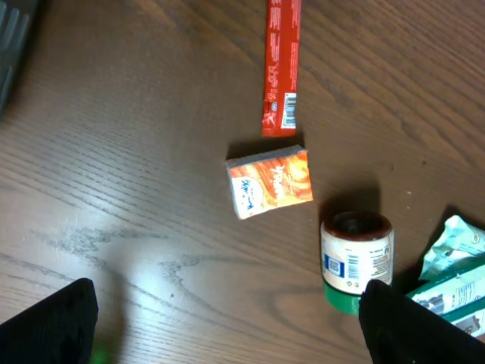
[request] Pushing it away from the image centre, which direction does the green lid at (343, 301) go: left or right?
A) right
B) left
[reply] A
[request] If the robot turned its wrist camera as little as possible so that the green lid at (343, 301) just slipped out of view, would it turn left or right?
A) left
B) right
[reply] A
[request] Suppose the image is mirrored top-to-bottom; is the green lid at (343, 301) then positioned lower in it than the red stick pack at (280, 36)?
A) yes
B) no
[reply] B
